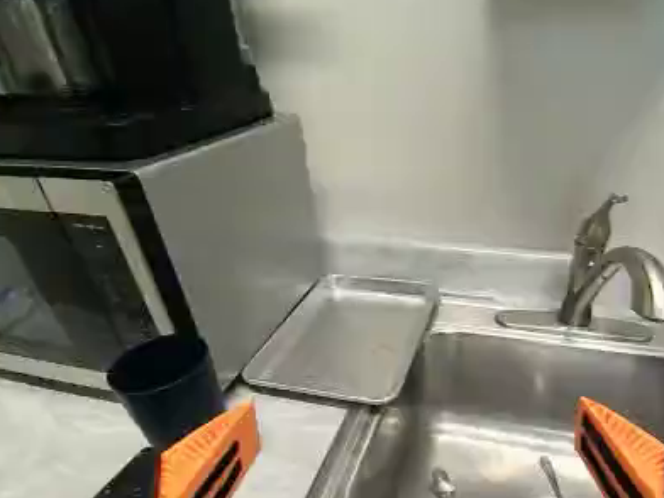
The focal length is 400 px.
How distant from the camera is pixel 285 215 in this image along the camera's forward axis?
66.1 centimetres

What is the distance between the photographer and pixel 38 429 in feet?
1.84

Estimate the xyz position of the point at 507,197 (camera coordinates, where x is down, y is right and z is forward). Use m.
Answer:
(-0.089, 0.292, 0.657)

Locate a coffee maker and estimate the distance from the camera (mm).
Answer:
(94,31), 479 mm

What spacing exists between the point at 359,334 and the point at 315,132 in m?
0.35

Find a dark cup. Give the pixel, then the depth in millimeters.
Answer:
(170, 390), 370 millimeters

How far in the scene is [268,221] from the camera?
2.036 feet

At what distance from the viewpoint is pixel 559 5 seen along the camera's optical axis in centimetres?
53.5

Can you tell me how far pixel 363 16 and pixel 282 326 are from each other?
47.5cm

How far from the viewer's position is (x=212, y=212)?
514 millimetres

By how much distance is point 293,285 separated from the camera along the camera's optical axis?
70.0 centimetres

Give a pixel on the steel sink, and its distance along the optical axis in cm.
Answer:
(441,387), 63.9 cm

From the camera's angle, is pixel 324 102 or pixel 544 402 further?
pixel 324 102

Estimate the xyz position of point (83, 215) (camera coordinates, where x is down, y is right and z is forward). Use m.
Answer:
(-0.026, -0.225, 0.432)

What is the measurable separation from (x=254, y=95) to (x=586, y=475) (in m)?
0.76

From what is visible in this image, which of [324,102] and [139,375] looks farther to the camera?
[324,102]

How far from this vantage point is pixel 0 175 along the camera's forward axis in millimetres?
454

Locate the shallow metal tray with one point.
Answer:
[341, 337]

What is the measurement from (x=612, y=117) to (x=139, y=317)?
0.67 meters

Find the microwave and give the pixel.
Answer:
(222, 219)

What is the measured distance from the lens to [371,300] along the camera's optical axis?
0.74 metres

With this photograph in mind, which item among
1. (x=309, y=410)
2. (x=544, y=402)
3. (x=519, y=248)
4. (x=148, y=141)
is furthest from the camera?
(x=519, y=248)
